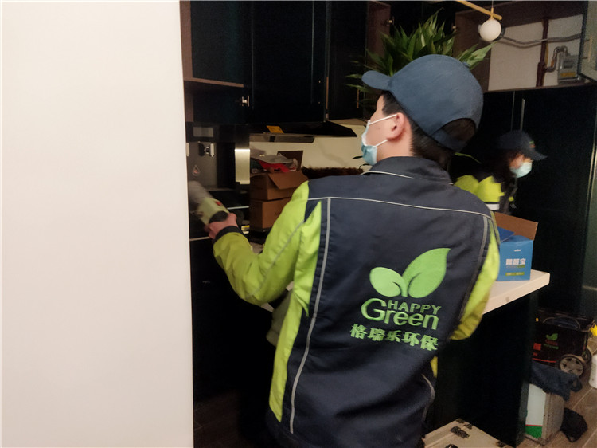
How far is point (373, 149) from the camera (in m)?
0.945
